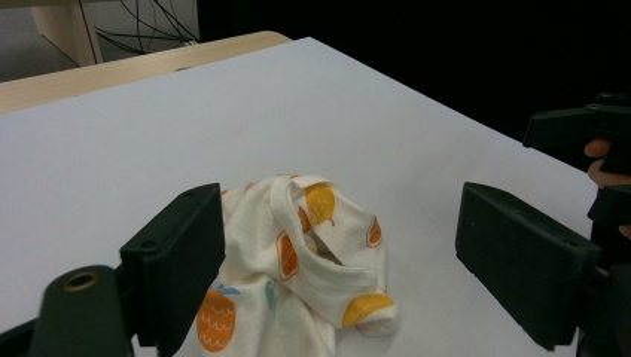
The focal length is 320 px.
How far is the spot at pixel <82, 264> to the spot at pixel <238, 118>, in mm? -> 218
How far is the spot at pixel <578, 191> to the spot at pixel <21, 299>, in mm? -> 546
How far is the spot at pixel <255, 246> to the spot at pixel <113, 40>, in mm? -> 2057
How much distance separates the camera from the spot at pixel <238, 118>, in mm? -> 379
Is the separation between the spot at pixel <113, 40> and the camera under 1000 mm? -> No.
